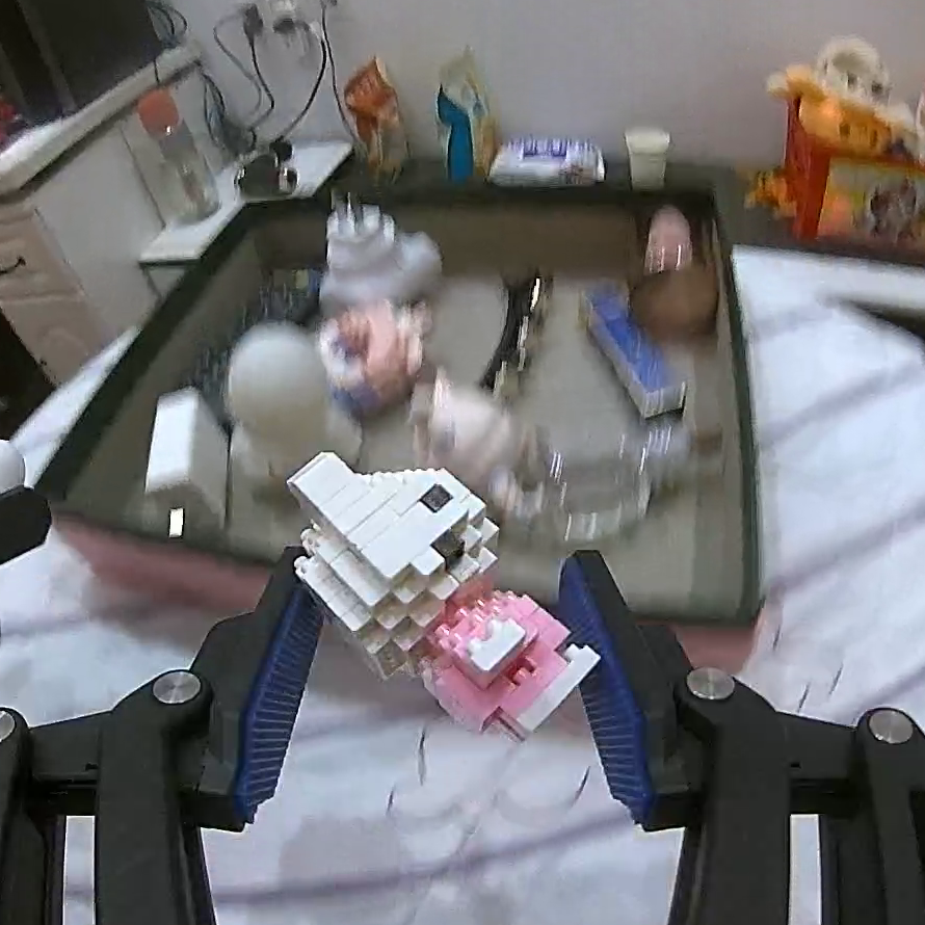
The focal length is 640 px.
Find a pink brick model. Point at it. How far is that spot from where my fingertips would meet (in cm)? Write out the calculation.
Where the fingertips would meet: at (443, 582), depth ≈ 12.9 cm
Pink brick model: at (400, 549), depth ≈ 9.7 cm
Ahead = object depth − fingertip depth = 9.7 − 12.9 = -3.2 cm
Right of the fingertips ≈ -0.7 cm
Down from the fingertips ≈ -1.4 cm
Straight-line distance = √(ahead² + right² + down²) = √((-3.2)² + (-0.7)² + (-1.4)²) = 3.6 cm
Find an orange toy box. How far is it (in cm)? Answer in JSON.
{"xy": [851, 197], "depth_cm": 75.9}
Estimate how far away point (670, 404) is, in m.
0.26
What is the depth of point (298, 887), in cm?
16.5
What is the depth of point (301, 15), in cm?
102.8
